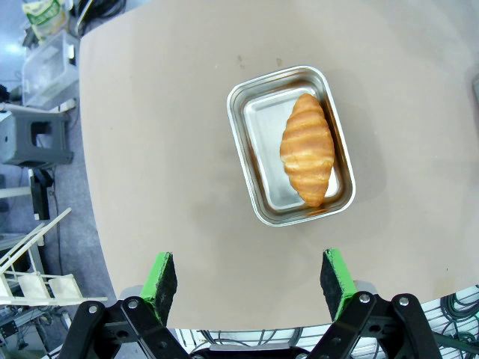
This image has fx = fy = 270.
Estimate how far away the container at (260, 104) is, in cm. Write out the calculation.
Physical span ≈ 19.1 cm
Edges: (271, 73), (311, 219)
Span in the image = √((311 - 271)² + (219 - 73)²) = 151 px
Depth = focal length × physical span / span in the image = 270 × 19.1 / 151 = 34.2 cm
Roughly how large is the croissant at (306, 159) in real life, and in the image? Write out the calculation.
Physical span ≈ 14.6 cm
Edges: (306, 94), (306, 204)
Span in the image = 204 - 94 = 110 px
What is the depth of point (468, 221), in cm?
31.5
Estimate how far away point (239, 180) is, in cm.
39.3
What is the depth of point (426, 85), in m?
0.32
